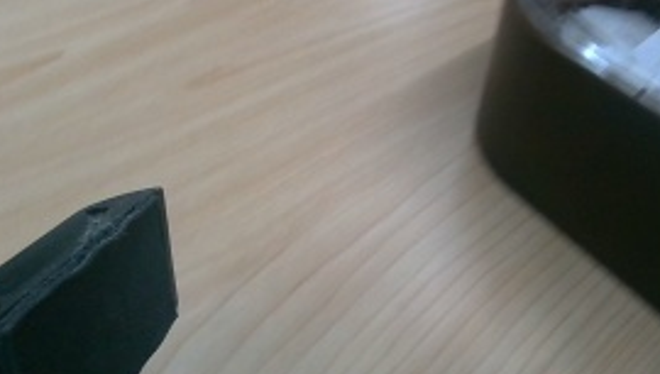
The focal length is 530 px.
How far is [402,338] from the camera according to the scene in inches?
6.18

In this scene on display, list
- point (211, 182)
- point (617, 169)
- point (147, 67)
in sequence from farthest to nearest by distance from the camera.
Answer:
point (147, 67), point (211, 182), point (617, 169)

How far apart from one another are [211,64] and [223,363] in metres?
0.136

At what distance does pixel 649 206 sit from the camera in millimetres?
139

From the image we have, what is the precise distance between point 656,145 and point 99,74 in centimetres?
21.7

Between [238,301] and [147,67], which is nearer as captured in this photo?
[238,301]

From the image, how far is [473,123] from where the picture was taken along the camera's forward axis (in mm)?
211

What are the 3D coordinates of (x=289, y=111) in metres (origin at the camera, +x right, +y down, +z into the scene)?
(-0.016, -0.031, 0.220)

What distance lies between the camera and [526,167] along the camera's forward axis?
0.175 m

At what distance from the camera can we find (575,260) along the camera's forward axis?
0.557ft

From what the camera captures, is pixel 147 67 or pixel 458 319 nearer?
pixel 458 319

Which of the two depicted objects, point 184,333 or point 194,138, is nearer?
point 184,333

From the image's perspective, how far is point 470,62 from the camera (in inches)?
9.25

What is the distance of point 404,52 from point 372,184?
0.079 m

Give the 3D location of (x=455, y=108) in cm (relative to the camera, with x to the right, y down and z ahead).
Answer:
(5.2, -3.2, 21.7)

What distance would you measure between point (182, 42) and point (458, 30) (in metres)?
0.129

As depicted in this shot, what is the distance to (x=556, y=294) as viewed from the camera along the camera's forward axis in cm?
16.3

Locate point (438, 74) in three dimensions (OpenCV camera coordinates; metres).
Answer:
(0.048, -0.050, 0.231)

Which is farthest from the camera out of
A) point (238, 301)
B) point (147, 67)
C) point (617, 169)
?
point (147, 67)

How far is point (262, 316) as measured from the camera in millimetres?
164

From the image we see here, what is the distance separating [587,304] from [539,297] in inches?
0.61

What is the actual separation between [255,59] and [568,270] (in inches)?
6.22

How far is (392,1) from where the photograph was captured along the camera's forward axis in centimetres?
26.7
